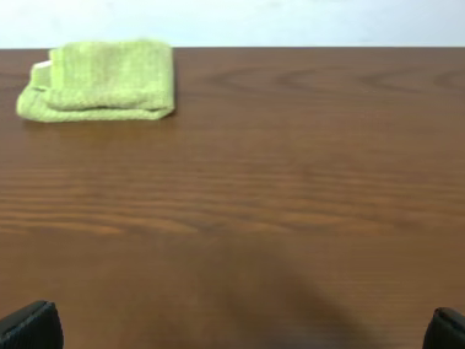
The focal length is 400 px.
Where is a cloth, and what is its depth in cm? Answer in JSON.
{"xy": [104, 80], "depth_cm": 44.9}
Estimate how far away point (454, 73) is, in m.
0.523
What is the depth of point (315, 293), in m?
0.281
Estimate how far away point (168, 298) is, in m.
0.279
